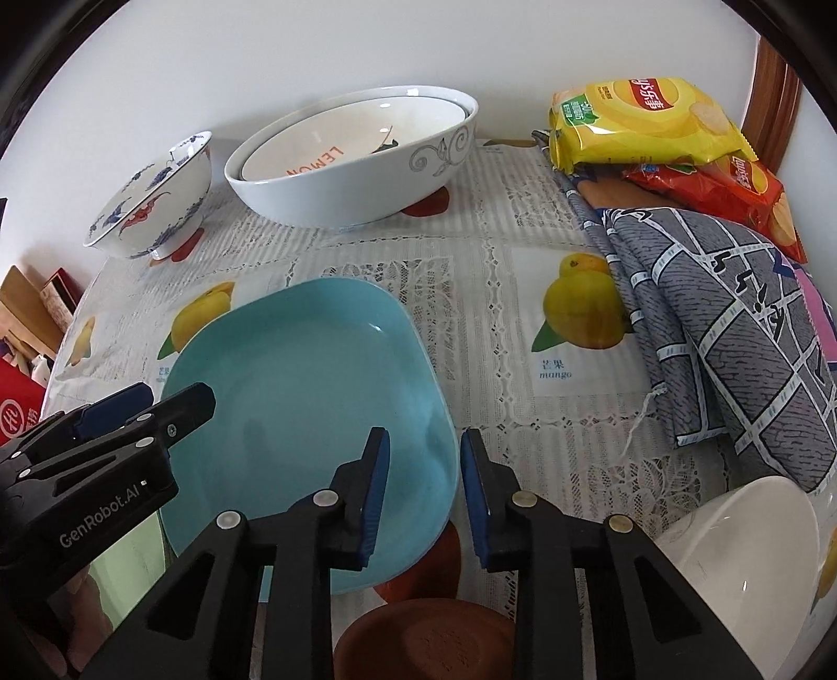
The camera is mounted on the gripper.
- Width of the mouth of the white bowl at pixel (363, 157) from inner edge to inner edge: 187 mm
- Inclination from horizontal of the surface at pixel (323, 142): 58°
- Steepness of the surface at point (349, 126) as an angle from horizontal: 59°
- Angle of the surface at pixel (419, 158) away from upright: 7°
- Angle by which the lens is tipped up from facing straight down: 33°
